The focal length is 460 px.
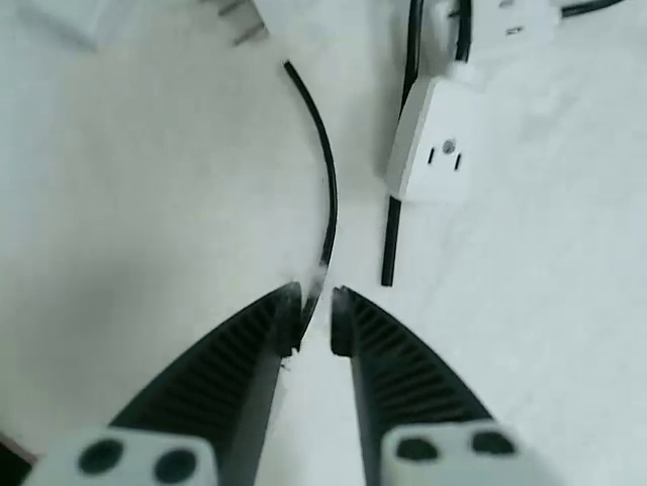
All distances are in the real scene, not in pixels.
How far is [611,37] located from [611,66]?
0.013 meters

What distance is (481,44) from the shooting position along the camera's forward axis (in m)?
0.186

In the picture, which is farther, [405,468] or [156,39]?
[156,39]

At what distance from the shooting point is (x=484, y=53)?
0.187 meters

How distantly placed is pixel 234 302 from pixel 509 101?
0.504 ft

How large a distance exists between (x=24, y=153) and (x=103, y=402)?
11.5cm

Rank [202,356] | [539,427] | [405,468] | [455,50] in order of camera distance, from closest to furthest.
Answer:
1. [405,468]
2. [202,356]
3. [455,50]
4. [539,427]

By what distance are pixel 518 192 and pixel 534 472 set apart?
161 millimetres

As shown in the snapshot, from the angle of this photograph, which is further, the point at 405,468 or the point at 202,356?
the point at 202,356

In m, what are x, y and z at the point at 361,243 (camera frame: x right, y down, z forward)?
(0.020, 0.003, 0.209)

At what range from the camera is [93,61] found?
19.7cm

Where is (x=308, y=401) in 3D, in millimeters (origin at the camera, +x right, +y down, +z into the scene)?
(-4, 76, 213)

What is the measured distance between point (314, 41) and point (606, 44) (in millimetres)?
132

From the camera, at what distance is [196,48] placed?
19.9 centimetres

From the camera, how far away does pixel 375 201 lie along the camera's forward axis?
208 millimetres

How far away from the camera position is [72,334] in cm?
20.5

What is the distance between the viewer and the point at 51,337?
0.205 m

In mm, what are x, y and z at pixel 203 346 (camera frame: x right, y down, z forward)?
(-26, 25, 104)

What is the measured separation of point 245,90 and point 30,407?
0.171m

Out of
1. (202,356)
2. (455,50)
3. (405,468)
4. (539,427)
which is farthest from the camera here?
(539,427)

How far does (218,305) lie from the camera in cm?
20.8

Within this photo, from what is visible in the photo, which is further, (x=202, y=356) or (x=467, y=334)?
(x=467, y=334)

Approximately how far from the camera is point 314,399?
21.3 centimetres
